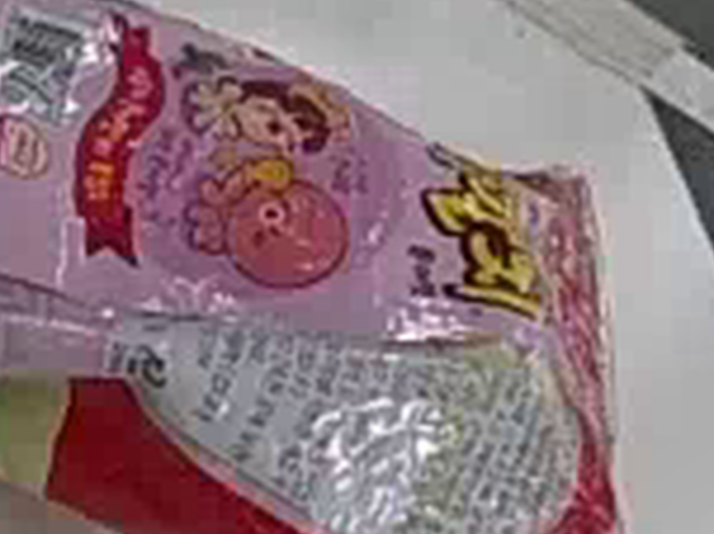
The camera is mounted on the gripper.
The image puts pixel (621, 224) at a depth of 62.8 cm.
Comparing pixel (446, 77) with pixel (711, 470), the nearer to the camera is pixel (711, 470).
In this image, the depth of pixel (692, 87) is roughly 387.9 cm.
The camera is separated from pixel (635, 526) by 43.4 cm.
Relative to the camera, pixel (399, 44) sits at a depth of 59.2 cm.
